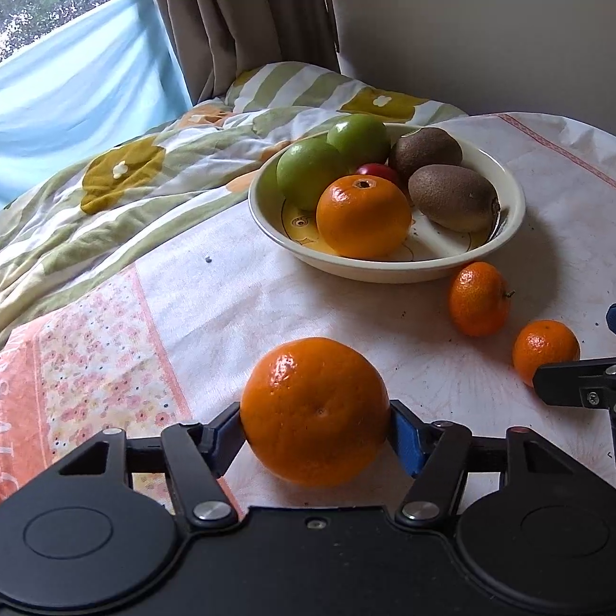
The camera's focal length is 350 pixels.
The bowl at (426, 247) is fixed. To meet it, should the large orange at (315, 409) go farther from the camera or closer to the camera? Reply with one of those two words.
farther
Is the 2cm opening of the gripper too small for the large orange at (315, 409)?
yep
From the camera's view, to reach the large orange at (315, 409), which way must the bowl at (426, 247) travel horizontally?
left
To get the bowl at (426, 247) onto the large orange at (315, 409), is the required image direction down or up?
down
